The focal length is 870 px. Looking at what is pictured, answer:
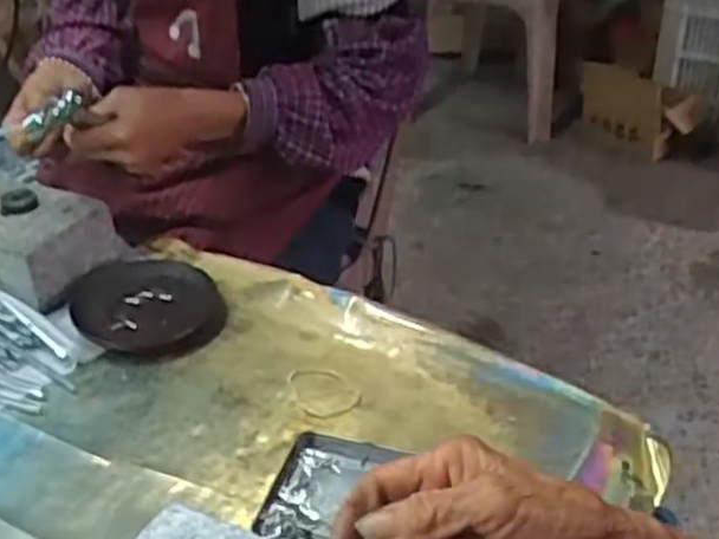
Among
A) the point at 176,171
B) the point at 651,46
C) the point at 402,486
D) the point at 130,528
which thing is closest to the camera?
the point at 402,486

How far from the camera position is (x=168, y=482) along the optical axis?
56.9 cm

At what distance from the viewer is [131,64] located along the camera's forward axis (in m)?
1.182

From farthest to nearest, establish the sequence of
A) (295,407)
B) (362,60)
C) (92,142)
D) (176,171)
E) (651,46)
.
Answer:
(651,46)
(176,171)
(362,60)
(92,142)
(295,407)

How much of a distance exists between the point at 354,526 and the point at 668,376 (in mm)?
1192

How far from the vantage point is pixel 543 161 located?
2201mm

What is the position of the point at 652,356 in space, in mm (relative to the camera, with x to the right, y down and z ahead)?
(491, 146, 1484)

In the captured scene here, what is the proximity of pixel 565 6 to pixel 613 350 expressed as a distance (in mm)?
941

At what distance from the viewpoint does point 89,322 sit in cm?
71.1

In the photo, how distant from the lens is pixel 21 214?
0.786 m

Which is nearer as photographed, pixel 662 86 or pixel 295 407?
pixel 295 407

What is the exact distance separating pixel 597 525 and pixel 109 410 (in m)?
0.395

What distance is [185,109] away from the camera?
889 millimetres

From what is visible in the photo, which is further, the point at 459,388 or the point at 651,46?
the point at 651,46

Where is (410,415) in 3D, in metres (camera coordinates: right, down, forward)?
(0.036, 0.103, 0.617)

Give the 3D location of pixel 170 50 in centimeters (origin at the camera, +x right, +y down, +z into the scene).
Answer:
(-24.7, -28.7, 113.0)

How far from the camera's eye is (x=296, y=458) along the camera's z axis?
0.584 meters

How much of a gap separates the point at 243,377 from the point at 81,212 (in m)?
0.240

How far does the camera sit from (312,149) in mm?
917

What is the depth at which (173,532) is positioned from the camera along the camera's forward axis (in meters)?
0.437

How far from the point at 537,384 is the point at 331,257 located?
19.15 inches

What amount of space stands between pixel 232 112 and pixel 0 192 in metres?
0.239

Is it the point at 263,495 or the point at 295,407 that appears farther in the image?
the point at 295,407
